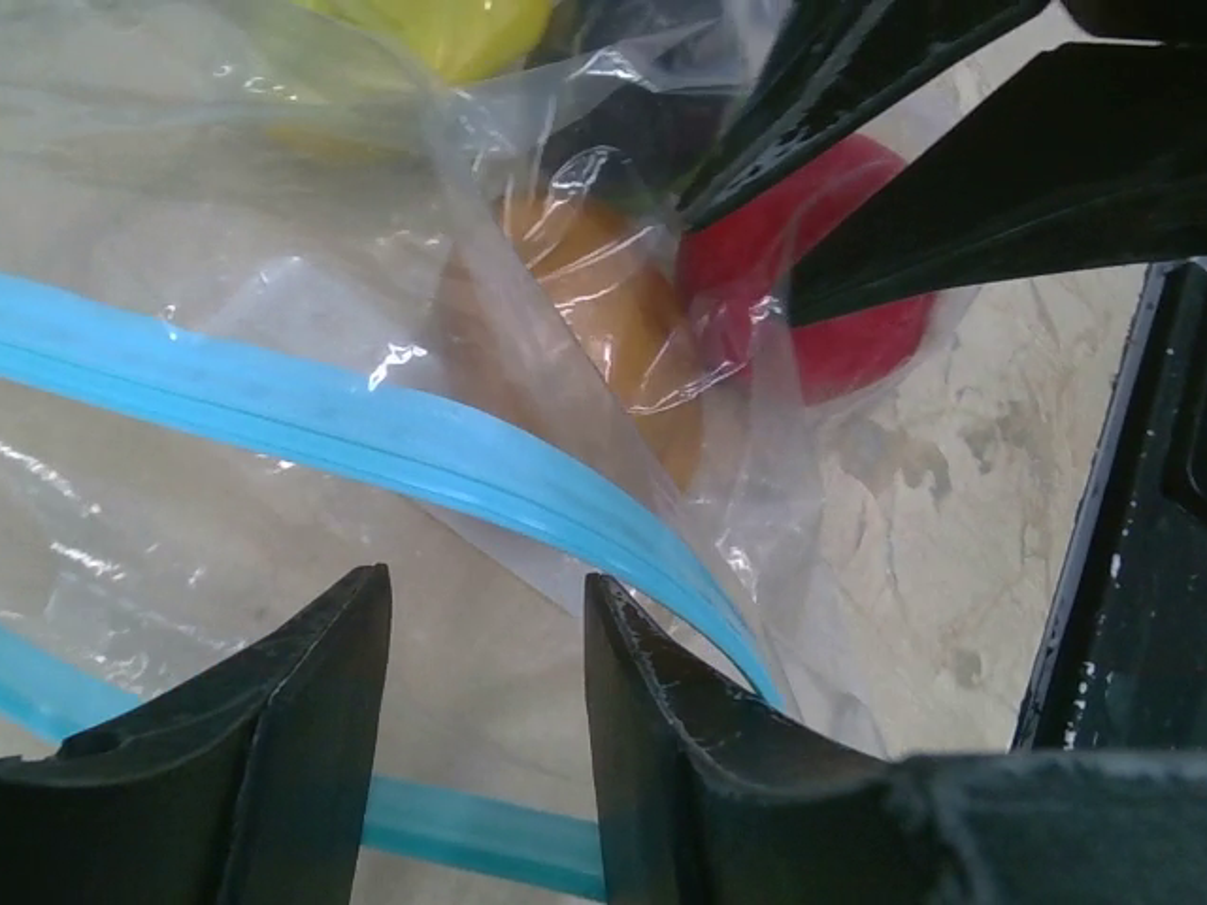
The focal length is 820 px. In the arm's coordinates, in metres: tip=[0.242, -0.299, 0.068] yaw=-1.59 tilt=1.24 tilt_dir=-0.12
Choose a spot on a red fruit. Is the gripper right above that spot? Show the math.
Red fruit: at (734, 259)
Where the gripper would land: (425, 641)
Error right in the picture ≈ 0.073 m
Error up in the picture ≈ 0.101 m
Picture right, in the arm's axes = (cos(yaw), sin(yaw)) = (cos(-1.59), sin(-1.59)) = (-0.019, -1.000)
Picture up, in the arm's axes = (-sin(yaw), cos(yaw)) = (1.000, -0.019)
Move = error right × picture right + error up × picture up = 0.073 × (-0.019, -1.000) + 0.101 × (1.000, -0.019) = (0.100, -0.075) m
Goal = tip + move = (0.242, -0.299) + (0.100, -0.075) = (0.342, -0.374) m
Distance to move = √(0.100² + (-0.075)²) = 0.125 m
Lined up (within 0.02 m)? 0.125 ≥ 0.02, so no
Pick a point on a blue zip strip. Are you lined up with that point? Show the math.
Blue zip strip: at (478, 834)
Where the gripper would land: (425, 641)
Error right in the picture ≈ 0.015 m
Error up in the picture ≈ -0.044 m
Picture right, in the arm's axes = (cos(yaw), sin(yaw)) = (cos(-1.59), sin(-1.59)) = (-0.019, -1.000)
Picture up, in the arm's axes = (-sin(yaw), cos(yaw)) = (1.000, -0.019)
Move = error right × picture right + error up × picture up = 0.015 × (-0.019, -1.000) + (-0.044) × (1.000, -0.019) = (-0.044, -0.014) m
Goal = tip + move = (0.242, -0.299) + (-0.044, -0.014) = (0.198, -0.313) m
Distance to move = √((-0.044)² + (-0.014)²) = 0.046 m
Lined up (within 0.02 m)? 0.046 ≥ 0.02, so no
